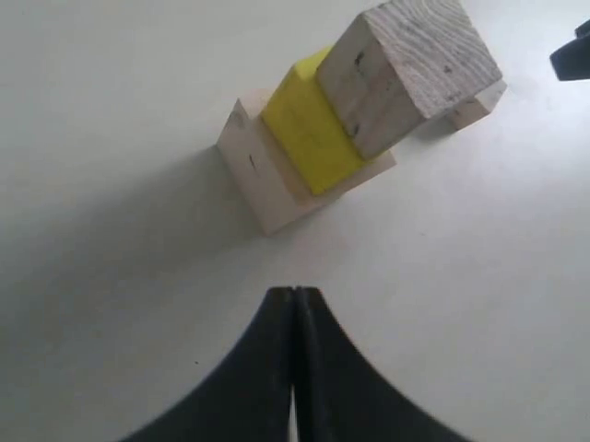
(1) How far does pixel (179, 152) lie from the point of view of this shot? Tell me briefly.
Solution: 0.332 meters, roughly.
(2) Is it the case that pixel (574, 221) is closer to the camera than pixel (274, 366)? Write 1 for yes and 0 for no.
Solution: 0
(3) So how far away from us is pixel (436, 291) in this picture? Tell me briefly.
Solution: The depth is 0.375 meters.
